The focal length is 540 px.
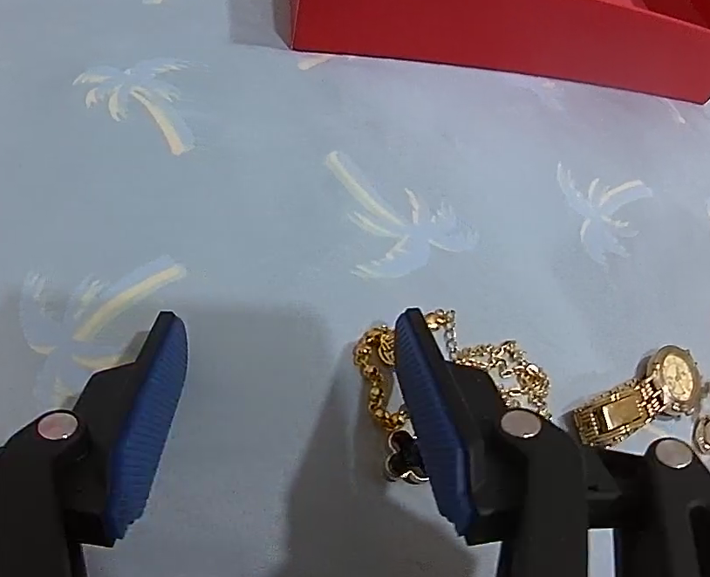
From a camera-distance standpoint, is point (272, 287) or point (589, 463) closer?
point (589, 463)

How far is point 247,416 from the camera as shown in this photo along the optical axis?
4.87 inches

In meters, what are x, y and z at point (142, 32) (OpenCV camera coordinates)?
(-0.084, -0.100, 0.184)

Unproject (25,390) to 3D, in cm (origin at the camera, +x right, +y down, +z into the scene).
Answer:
(-7.8, 2.9, 11.2)

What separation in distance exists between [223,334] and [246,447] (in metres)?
0.030

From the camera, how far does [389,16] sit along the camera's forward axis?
0.184m

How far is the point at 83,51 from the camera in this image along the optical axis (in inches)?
6.76

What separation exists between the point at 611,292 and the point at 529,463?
0.366ft

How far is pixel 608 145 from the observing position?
0.208 meters

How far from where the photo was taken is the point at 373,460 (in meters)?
0.125

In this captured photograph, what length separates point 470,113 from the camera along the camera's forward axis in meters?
0.197

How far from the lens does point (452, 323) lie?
0.149m

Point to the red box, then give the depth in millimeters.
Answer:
(506, 35), 197 millimeters

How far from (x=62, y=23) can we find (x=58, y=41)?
0.045 ft

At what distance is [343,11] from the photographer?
0.179 m

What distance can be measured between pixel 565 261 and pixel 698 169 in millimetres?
115

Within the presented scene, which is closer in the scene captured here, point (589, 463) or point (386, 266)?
point (589, 463)

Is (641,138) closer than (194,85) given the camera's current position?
No

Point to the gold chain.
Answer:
[497, 367]
